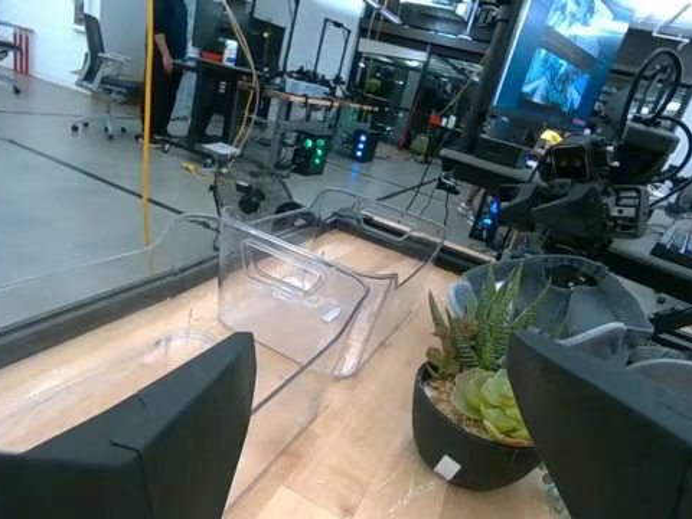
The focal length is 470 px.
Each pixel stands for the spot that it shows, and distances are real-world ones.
[request] What distance is there between the spot at (179, 212) and the spot at (65, 114)?
[reply] 2.74 m.
[request] Work out how far the spot at (167, 173) is from the camera's viewpoint.
[reply] 4.18 m.
[request] What's the distance to the spot at (59, 209) from the camera position?
[reply] 2.84 m.
[request] In this picture, how far from the camera is the spot at (179, 212)?
[reply] 3.35 m.
[request] Determine whether the spot at (136, 170) is located at a distance greater than 8 m from the camera.
[reply] No.
[request] What's the distance from my viewpoint to the spot at (343, 228)?
[reply] 0.83 m.
[request] what is distance of the spot at (65, 114) to the camera
[reply] 4.96 m.
[request] Range to the spot at (352, 312)?
[reply] 0.36 m.
